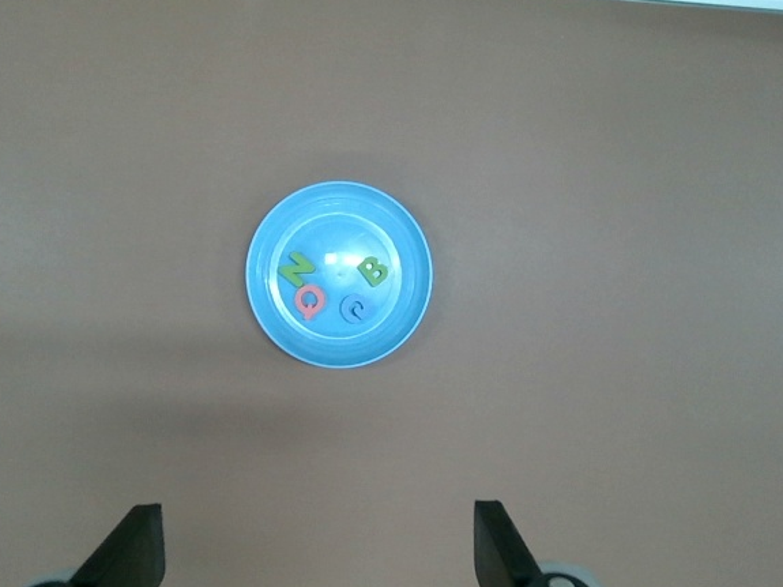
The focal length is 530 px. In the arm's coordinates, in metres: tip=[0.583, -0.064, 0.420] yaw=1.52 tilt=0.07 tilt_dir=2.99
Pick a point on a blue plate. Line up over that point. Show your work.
Blue plate: at (338, 347)
Spot straight below the gripper: (337, 358)
Error right in the image ≈ 0.002 m
Error up in the image ≈ 0.012 m
Image right, in the arm's axes = (cos(yaw), sin(yaw)) = (cos(1.52), sin(1.52)) = (0.051, 0.999)
Image up, in the arm's axes = (-sin(yaw), cos(yaw)) = (-0.999, 0.051)
Move = error right * image right + error up * image up = 0.002 * (0.051, 0.999) + 0.012 * (-0.999, 0.051) = (-0.012, 0.003) m
Goal = tip + move = (0.583, -0.064) + (-0.012, 0.003) = (0.571, -0.061) m
Distance to move = sqrt((-0.012)^2 + 0.003^2) = 0.012 m
Already lined up (within 0.02 m)? 0.012 < 0.02, so yes
